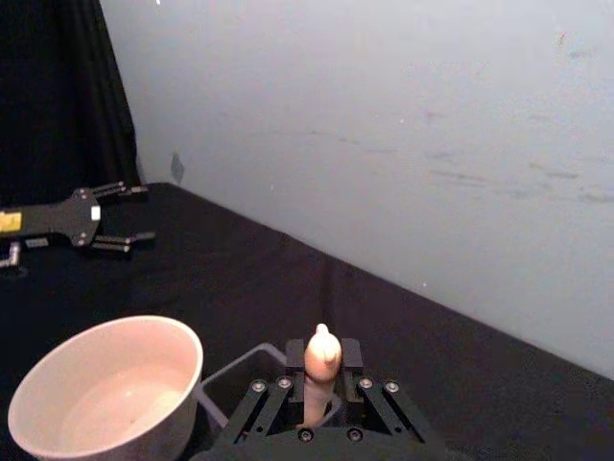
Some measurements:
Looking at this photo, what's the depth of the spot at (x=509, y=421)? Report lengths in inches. Approximately 12.4in
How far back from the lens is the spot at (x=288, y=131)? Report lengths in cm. Approximately 55.5cm
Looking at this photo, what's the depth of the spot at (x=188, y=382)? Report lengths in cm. Approximately 31.9cm
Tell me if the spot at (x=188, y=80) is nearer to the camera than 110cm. Yes
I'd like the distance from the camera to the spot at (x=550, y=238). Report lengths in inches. Approximately 13.8in
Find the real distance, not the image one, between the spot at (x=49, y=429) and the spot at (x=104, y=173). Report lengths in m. Approximately 0.806m
